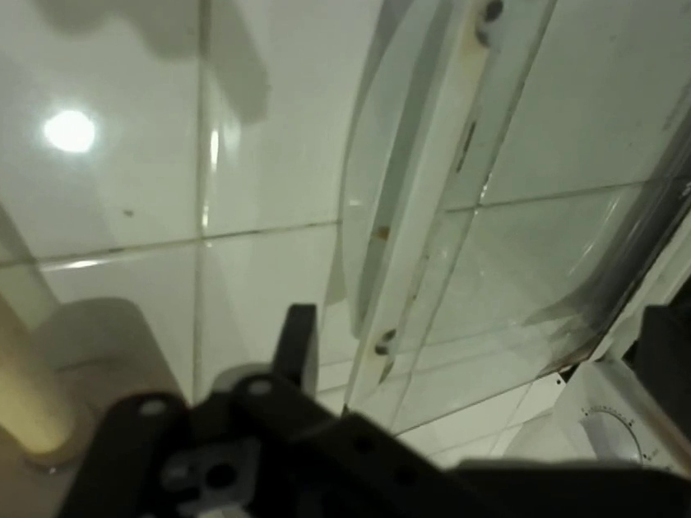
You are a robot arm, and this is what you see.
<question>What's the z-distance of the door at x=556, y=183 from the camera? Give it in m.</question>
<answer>0.261 m</answer>
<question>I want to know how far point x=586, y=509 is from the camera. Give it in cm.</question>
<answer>8.5 cm</answer>
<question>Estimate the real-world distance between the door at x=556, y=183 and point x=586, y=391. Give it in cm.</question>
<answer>15.2 cm</answer>
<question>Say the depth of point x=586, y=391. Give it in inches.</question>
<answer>13.9 in</answer>
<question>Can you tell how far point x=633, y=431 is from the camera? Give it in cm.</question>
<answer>32.4 cm</answer>
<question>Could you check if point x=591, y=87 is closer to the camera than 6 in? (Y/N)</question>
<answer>N</answer>
